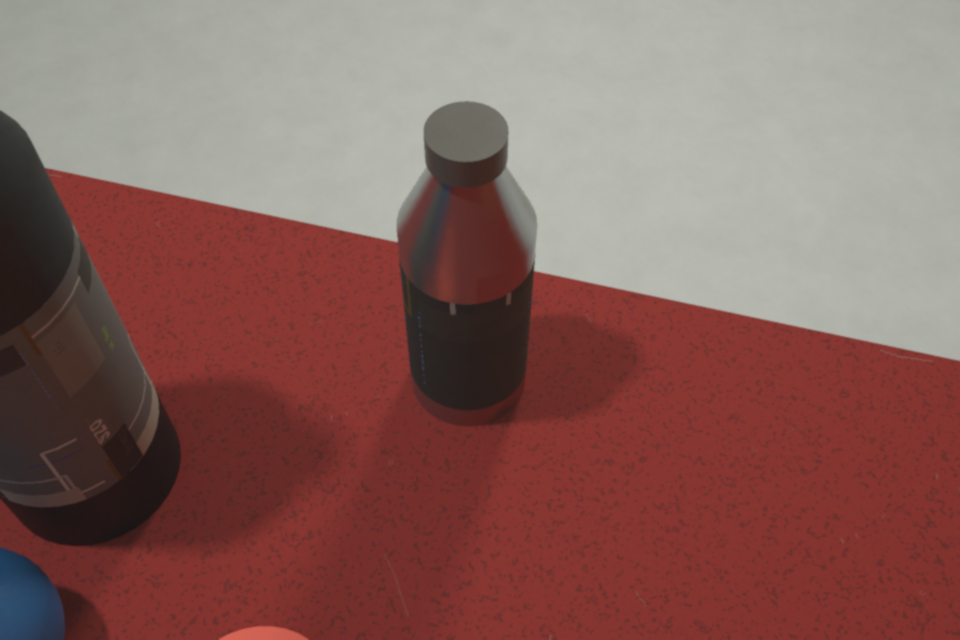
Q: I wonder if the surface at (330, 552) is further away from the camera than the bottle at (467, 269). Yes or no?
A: yes
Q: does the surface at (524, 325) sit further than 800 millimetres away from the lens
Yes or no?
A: no
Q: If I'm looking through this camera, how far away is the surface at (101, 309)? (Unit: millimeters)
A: 361 millimetres
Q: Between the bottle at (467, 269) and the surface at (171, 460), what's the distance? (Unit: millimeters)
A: 169 millimetres
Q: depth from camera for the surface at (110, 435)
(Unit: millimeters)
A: 388 millimetres
